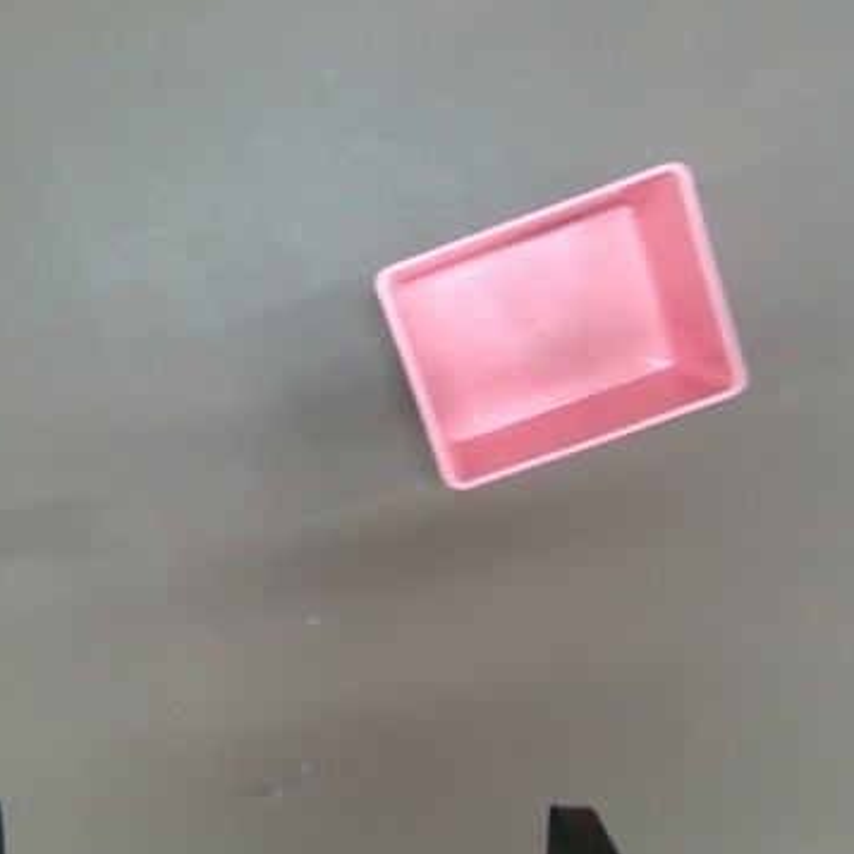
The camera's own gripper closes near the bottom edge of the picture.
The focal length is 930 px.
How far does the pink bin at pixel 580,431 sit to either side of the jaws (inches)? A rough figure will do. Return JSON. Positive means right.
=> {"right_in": 5}
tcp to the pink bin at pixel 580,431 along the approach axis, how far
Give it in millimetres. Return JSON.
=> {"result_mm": 292}
